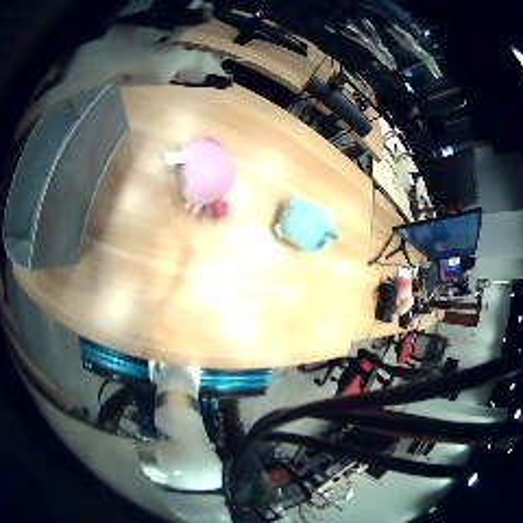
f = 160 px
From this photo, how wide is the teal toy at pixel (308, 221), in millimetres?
Around 148 mm across.
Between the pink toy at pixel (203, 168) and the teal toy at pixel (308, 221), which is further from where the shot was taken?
The teal toy.
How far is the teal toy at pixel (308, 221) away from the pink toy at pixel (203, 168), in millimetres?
Straight line: 233 mm.
